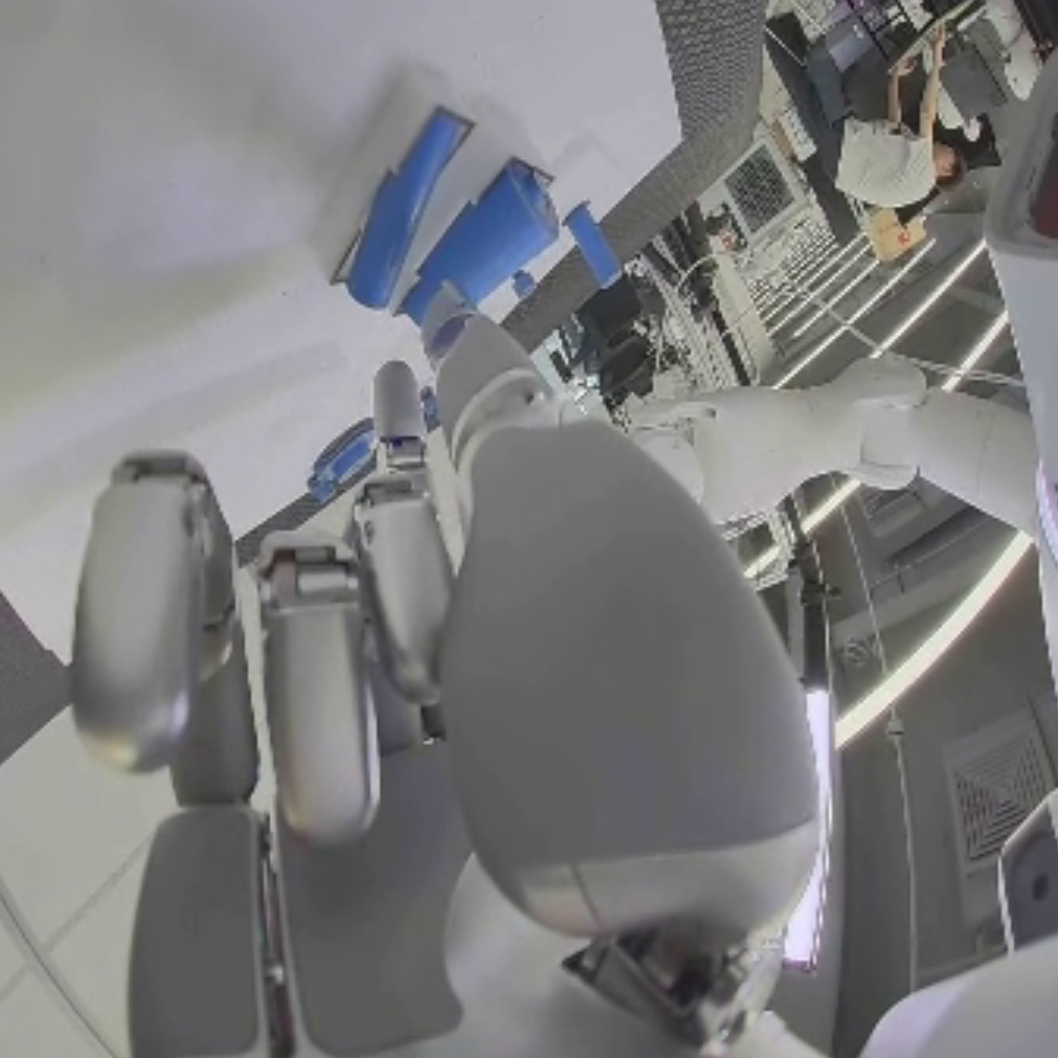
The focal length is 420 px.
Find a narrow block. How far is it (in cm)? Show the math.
Pixel: (403, 205)
Edges: (357, 302), (446, 111)
Size in pixels = sqrt((446 - 357)^2 + (302 - 111)^2) = 211 px
Physical size ≈ 5.5 cm
Depth = focal length * physical size / size in pixels = 420 * 5.5 / 211 = 10.9 cm
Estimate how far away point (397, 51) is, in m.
0.079
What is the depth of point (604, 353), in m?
1.630
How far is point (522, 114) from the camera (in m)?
0.131
